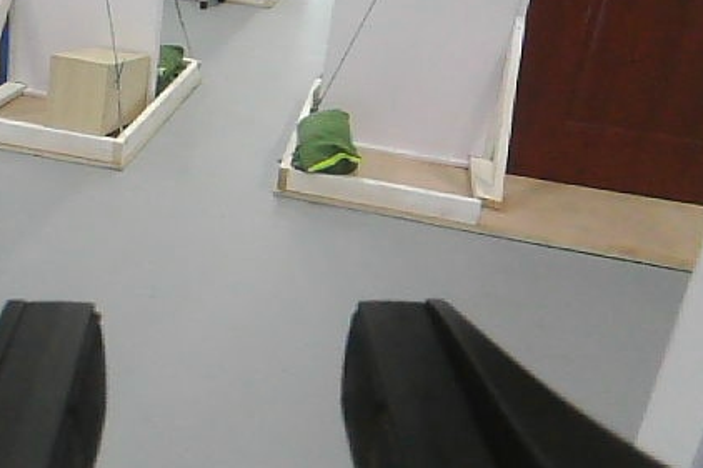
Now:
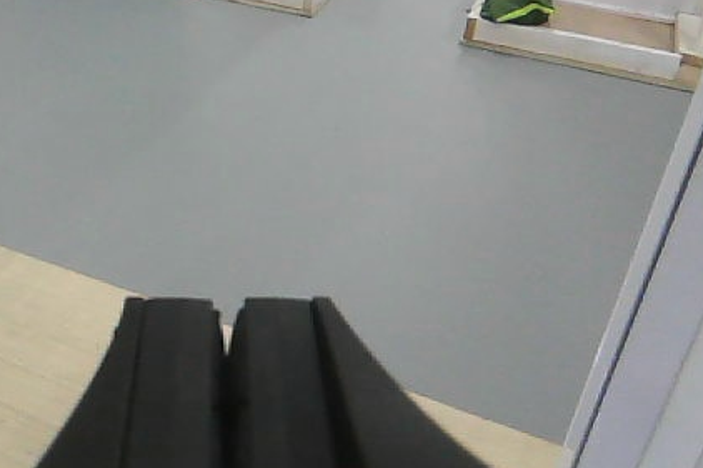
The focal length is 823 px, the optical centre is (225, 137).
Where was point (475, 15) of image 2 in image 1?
[287, 165]
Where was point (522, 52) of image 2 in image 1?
[335, 201]
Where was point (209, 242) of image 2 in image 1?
hidden
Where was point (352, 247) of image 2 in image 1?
[176, 446]
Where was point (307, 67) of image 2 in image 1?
[118, 227]
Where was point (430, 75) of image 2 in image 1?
[248, 230]
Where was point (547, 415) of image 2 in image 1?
out of view
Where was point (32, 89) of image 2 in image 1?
out of view
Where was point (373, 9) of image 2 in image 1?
[185, 159]
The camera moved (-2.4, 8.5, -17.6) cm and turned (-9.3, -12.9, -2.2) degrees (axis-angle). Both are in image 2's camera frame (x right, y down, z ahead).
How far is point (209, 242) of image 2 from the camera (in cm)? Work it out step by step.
Match in image 1: hidden, so can't triangulate
Depth ≈ 174.5 cm
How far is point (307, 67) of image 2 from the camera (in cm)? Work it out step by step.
Match in image 1: (118, 227)
Lens distortion: small
Without the rotation = (118, 227) rotated by (9.3, 12.9, 2.2) degrees = (304, 92)
Disparity in y = 92 − 67 = 25 px
Pixels from centre = 92 − 137 = -45 px
Depth = (focal length × move down − pixels from centre × move ahead) / disparity = (823 × 8.5 − (-45) × (-17.6)) / 25 = (6995.5 − 792) / 25 = 6203.5 / 25 = 248.1 cm
